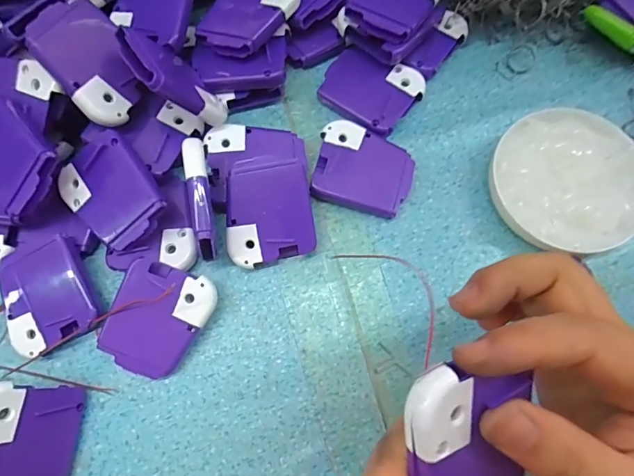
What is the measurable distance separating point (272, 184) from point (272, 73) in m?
0.073

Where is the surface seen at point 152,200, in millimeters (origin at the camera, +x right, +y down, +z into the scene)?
(-92, -21, 231)

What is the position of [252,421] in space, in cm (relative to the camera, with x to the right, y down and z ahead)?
(-3.6, 10.3, 23.2)

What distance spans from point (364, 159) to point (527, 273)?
5.12 inches

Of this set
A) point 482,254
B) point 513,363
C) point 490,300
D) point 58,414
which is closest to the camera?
point 513,363

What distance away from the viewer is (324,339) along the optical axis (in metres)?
0.243

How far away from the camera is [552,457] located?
12.8cm

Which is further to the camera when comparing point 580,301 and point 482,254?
point 482,254

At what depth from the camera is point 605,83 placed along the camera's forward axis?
11.41 inches

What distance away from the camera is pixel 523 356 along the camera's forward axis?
0.126m

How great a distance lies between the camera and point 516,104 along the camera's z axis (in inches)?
11.17

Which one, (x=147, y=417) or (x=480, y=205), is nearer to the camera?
(x=147, y=417)

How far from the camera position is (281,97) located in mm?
286

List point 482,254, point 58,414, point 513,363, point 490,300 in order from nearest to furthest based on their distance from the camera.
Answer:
point 513,363 < point 490,300 < point 58,414 < point 482,254

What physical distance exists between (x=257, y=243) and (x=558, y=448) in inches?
6.75

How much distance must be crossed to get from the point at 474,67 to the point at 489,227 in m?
0.121

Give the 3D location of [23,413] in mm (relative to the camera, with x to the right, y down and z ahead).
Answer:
(-146, 87, 206)

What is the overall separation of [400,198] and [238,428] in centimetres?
16.5

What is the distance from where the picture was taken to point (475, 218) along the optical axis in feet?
0.860

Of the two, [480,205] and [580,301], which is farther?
[480,205]

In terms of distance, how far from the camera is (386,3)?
25.9 centimetres

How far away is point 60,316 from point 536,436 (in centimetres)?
24.1

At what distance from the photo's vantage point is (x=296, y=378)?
0.780ft
